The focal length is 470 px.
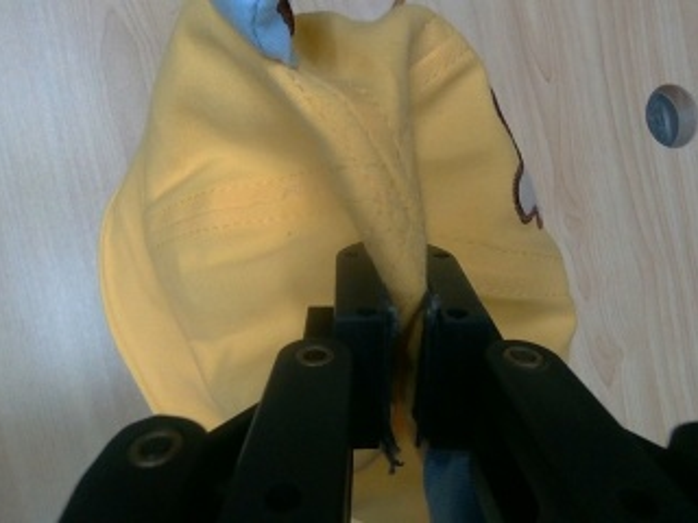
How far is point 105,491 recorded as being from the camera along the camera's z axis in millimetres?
51

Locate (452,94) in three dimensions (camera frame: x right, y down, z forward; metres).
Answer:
(0.034, -0.054, 0.153)

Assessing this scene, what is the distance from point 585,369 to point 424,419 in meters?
0.324

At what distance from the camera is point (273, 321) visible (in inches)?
5.41

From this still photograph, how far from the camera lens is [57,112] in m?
0.278

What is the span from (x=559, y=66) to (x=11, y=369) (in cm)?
41.8

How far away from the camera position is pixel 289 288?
135mm

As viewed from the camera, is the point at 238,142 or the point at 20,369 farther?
the point at 20,369

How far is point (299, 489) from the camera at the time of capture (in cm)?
4.9

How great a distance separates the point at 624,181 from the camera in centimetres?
36.4

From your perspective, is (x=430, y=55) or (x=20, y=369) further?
(x=20, y=369)

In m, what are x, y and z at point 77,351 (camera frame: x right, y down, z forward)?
(-0.163, 0.054, 0.281)

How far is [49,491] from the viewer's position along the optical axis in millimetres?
278

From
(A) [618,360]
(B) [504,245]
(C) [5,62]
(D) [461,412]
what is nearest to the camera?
(D) [461,412]

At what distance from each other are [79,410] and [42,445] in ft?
0.093

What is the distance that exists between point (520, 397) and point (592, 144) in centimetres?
35.2

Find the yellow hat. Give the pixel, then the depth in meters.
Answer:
(243, 229), 0.137 meters

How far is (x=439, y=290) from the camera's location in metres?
0.090
